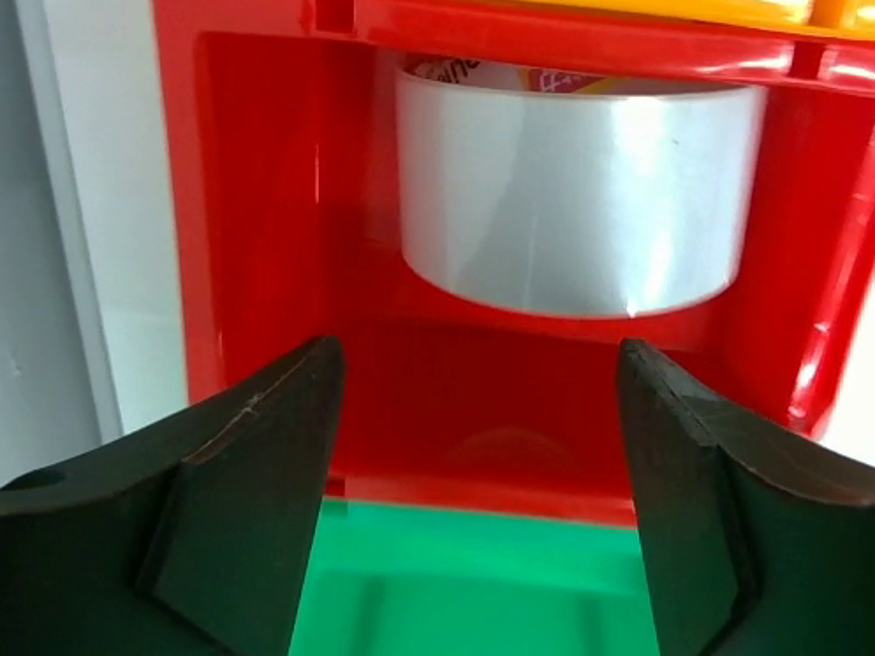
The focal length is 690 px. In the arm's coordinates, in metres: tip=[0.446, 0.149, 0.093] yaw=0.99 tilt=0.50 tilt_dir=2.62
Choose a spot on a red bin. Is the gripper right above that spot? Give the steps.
Red bin: pixel (250, 196)
Going straight down, the gripper lands at: (494, 228)
Gap right in the picture ≈ -0.052 m
Gap up in the picture ≈ 0.029 m
Picture right, in the arm's axes = (cos(yaw), sin(yaw)) = (cos(0.99), sin(0.99)) = (0.549, 0.836)
Picture up, in the arm's axes = (-sin(yaw), cos(yaw)) = (-0.836, 0.549)
Move = gap right · picture right + gap up · picture up = -0.052 · (0.549, 0.836) + 0.029 · (-0.836, 0.549) = (-0.053, -0.028) m
Goal = tip + move = (0.446, 0.149) + (-0.053, -0.028) = (0.393, 0.121) m
Length of the move = √((-0.053)² + (-0.028)²) = 0.060 m
Lined up (within 0.02 m)? 0.060 ≥ 0.02, so no
